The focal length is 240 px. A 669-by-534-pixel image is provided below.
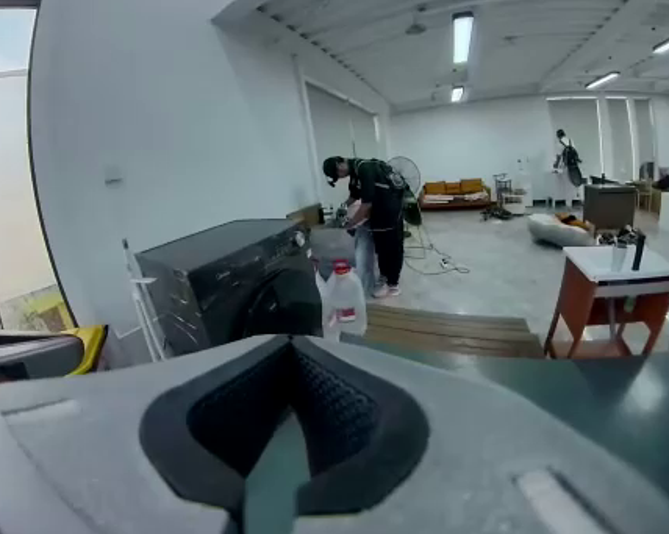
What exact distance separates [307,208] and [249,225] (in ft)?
4.309

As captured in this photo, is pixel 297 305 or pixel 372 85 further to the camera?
pixel 372 85

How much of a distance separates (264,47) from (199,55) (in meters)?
0.826

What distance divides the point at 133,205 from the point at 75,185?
1.006 feet

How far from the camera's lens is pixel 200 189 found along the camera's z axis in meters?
1.250

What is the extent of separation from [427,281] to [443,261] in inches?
23.86

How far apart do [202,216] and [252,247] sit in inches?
31.98

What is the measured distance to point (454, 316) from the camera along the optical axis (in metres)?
1.890

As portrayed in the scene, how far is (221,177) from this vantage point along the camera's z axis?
137.2 centimetres

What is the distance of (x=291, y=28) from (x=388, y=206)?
6.819 feet

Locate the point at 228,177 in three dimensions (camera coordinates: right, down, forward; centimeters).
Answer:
(-72.5, -60.9, 143.4)

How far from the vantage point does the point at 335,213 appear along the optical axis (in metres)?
2.605

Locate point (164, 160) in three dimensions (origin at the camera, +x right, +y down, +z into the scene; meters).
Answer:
(-0.937, -0.568, 1.004)

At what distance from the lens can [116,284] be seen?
88.2 centimetres

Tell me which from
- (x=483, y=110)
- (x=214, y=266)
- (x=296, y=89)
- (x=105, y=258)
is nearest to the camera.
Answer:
(x=214, y=266)

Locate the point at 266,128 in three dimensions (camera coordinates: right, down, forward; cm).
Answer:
(-55.2, -115.4, 169.3)

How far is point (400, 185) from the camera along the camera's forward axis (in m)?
2.150

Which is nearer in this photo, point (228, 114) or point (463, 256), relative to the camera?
point (228, 114)

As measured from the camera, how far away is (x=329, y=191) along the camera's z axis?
2766 mm

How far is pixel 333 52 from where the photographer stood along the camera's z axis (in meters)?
2.232

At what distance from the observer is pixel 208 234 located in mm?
971

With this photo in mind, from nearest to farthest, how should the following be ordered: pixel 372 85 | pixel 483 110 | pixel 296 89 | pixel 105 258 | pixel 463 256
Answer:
pixel 105 258, pixel 296 89, pixel 463 256, pixel 372 85, pixel 483 110

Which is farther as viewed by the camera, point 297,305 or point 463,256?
point 463,256
